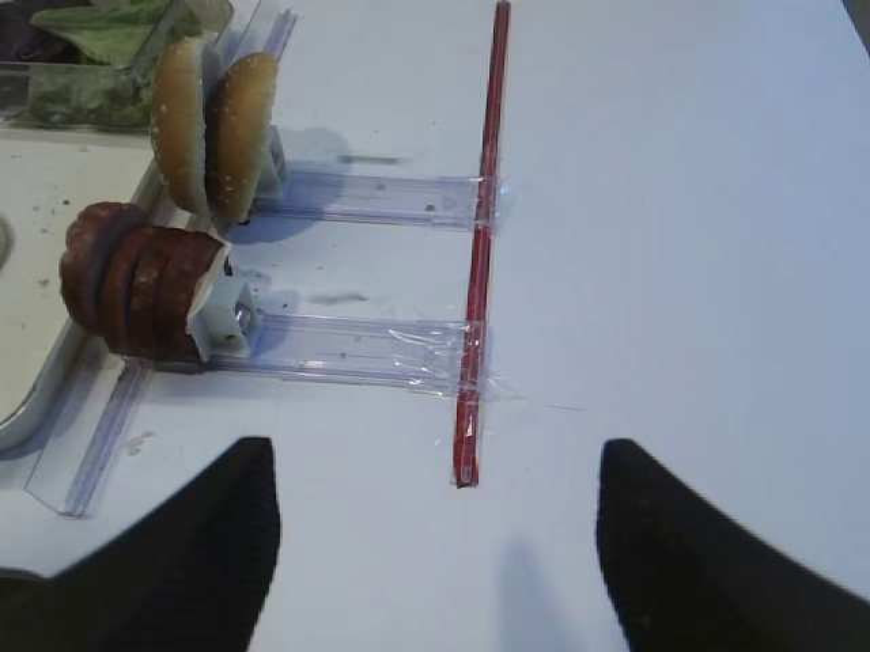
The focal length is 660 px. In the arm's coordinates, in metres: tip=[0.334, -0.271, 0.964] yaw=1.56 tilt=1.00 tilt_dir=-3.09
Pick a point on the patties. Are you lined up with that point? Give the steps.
Patties: at (135, 283)
Going straight down, the gripper lands at: (477, 647)
Gap right in the image: about -0.142 m
Gap up in the image: about 0.135 m
Image right, in the arm's axes = (cos(yaw), sin(yaw)) = (cos(1.56), sin(1.56)) = (0.011, 1.000)
Image up, in the arm's axes = (-sin(yaw), cos(yaw)) = (-1.000, 0.011)
Move = gap right * image right + gap up * image up = -0.142 * (0.011, 1.000) + 0.135 * (-1.000, 0.011) = (-0.137, -0.141) m
Target = tip + move = (0.334, -0.271) + (-0.137, -0.141) = (0.197, -0.412) m
Distance to move = sqrt((-0.137)^2 + (-0.141)^2) = 0.197 m
Lined up (within 0.02 m)? 0.197 >= 0.02, so no
